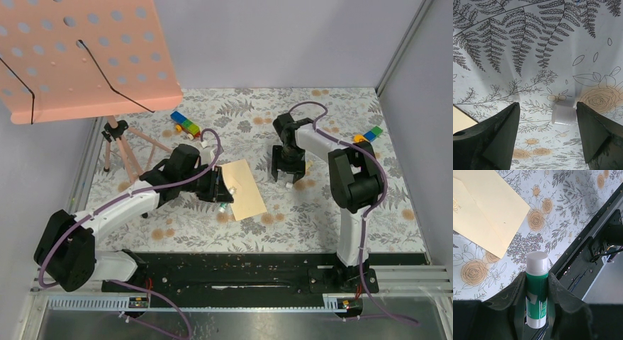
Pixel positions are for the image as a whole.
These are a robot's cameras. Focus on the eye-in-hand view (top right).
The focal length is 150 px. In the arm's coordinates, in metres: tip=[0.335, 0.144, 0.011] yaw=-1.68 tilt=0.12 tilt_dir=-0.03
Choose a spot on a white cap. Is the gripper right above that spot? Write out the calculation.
White cap: at (563, 114)
Going straight down, the gripper lands at: (548, 99)
Offset right in the picture ≈ 0.016 m
Offset up in the picture ≈ -0.010 m
Picture right, in the arm's axes = (cos(yaw), sin(yaw)) = (cos(-1.68), sin(-1.68)) = (-0.109, -0.994)
Picture up, in the arm's axes = (-sin(yaw), cos(yaw)) = (0.994, -0.109)
Move = offset right × picture right + offset up × picture up = 0.016 × (-0.109, -0.994) + (-0.010) × (0.994, -0.109) = (-0.012, -0.015) m
New position = tip + move = (0.335, 0.144) + (-0.012, -0.015) = (0.323, 0.129) m
Length of the move = √((-0.012)² + (-0.015)²) = 0.019 m
Lined up (within 0.02 m)? 0.019 < 0.02, so yes
